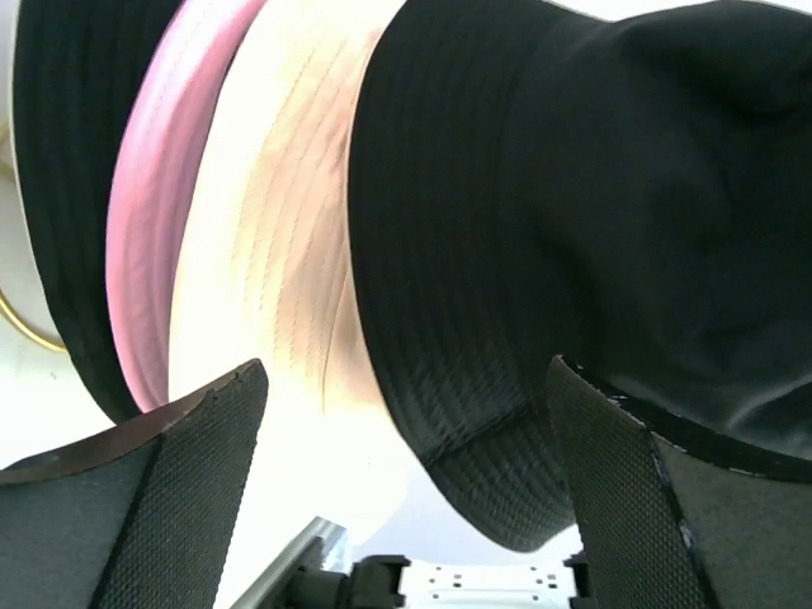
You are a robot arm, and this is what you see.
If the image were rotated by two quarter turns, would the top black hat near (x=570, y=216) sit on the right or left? left
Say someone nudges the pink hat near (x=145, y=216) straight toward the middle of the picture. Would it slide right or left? right
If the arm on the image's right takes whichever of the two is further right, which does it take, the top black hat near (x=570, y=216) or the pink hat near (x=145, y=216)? the top black hat
